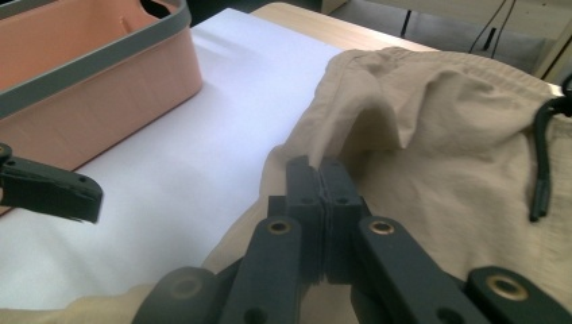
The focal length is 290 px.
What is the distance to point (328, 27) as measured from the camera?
0.438 meters

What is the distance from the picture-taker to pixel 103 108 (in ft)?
0.829

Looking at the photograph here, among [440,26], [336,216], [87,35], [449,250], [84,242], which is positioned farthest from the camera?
[440,26]

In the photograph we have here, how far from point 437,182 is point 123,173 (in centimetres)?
26.0

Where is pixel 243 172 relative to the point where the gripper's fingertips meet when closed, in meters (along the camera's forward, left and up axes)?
(0.138, 0.045, -0.002)

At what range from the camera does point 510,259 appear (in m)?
0.179

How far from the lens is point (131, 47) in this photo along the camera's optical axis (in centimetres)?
24.2

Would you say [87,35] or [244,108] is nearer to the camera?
[244,108]

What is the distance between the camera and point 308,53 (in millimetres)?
361

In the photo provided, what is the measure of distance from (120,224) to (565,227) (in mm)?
313

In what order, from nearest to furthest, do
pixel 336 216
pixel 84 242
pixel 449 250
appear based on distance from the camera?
pixel 336 216
pixel 449 250
pixel 84 242

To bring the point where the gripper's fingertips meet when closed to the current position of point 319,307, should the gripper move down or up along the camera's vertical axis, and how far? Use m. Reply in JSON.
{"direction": "down", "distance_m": 0.081}

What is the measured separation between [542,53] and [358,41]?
133.5 centimetres

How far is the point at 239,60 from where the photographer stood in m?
0.365

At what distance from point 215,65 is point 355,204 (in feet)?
1.078

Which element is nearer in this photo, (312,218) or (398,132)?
(312,218)

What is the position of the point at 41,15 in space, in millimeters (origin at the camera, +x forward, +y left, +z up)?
(327, 274, 164)

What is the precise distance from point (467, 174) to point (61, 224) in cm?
31.3

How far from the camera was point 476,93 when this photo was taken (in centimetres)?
24.6

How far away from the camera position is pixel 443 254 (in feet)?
0.611

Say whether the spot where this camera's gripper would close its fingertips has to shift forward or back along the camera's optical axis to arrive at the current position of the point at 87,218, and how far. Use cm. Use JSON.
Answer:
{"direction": "forward", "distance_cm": 2.8}

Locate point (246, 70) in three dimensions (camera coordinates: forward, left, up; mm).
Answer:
(348, 47, 108)

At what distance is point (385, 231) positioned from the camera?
0.229 feet

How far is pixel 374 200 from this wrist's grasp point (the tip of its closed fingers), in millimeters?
119

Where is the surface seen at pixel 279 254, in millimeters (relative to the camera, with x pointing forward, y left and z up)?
(61, 1, -19)

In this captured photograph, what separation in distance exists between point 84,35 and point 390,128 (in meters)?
0.387

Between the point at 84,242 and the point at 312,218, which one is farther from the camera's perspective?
the point at 84,242
